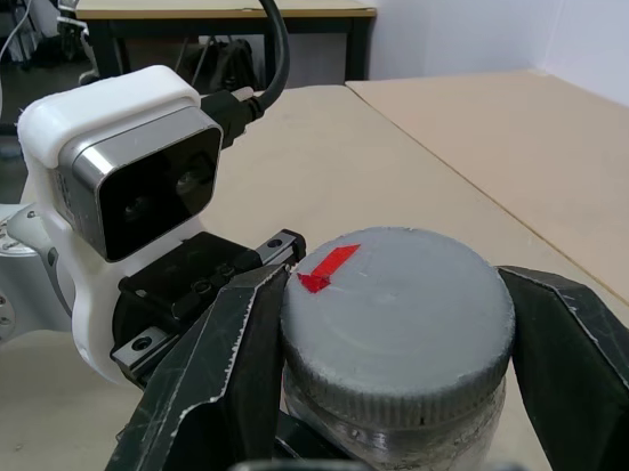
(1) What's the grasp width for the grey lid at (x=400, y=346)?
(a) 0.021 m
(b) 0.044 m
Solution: b
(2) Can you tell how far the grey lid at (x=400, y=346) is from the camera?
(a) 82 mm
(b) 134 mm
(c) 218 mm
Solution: a
